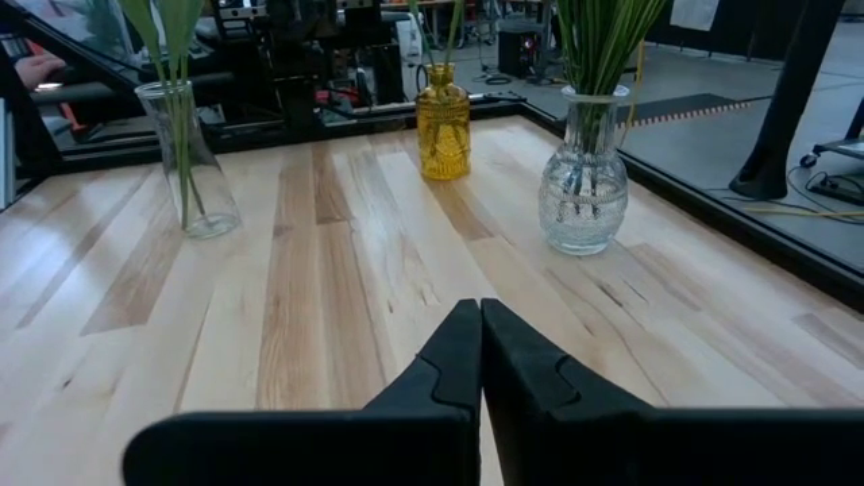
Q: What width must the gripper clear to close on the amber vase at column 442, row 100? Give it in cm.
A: 6.2
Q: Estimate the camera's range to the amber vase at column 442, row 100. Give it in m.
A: 0.507
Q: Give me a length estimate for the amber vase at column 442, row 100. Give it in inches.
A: 5.2
